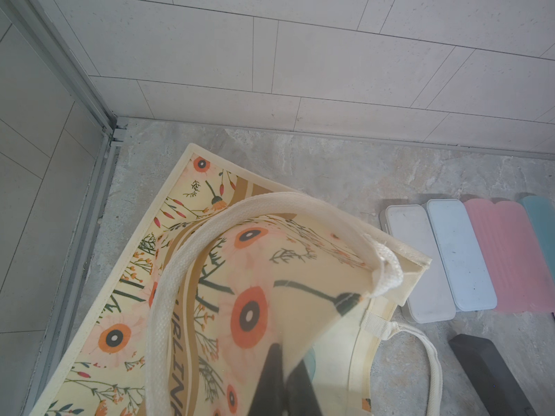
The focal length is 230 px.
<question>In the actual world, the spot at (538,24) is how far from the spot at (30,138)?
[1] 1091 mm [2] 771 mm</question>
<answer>[2] 771 mm</answer>
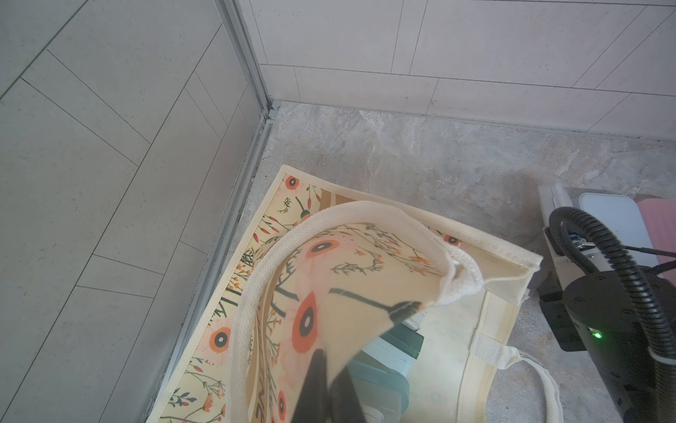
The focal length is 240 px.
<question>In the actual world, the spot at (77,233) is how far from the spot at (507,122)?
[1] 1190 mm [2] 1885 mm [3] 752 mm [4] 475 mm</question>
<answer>[3] 752 mm</answer>
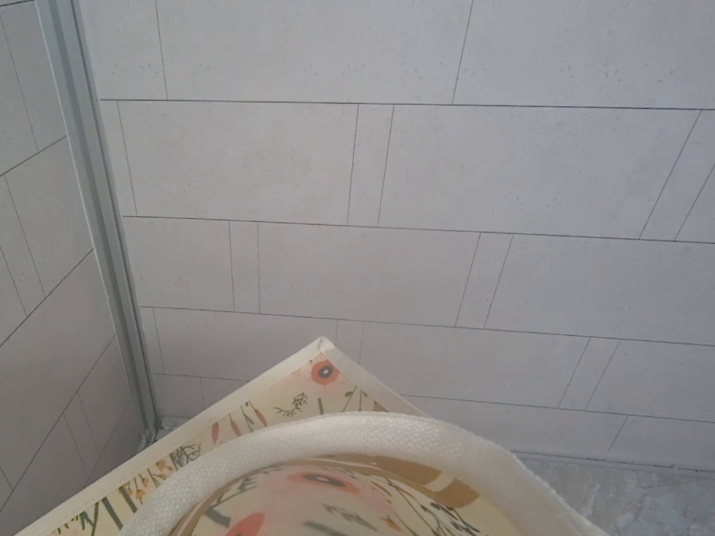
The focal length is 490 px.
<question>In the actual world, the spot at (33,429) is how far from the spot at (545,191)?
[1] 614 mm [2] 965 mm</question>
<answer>[1] 614 mm</answer>
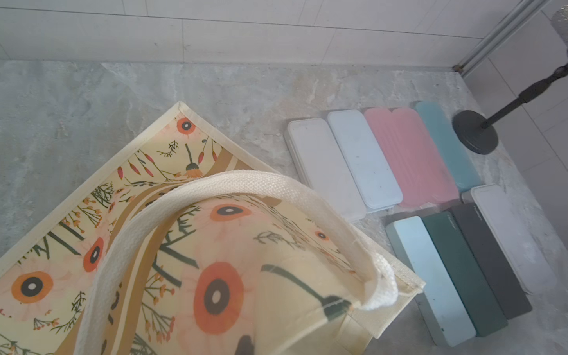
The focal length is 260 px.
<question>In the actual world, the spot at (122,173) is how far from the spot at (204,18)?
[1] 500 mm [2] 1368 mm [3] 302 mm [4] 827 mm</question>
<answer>[3] 302 mm</answer>
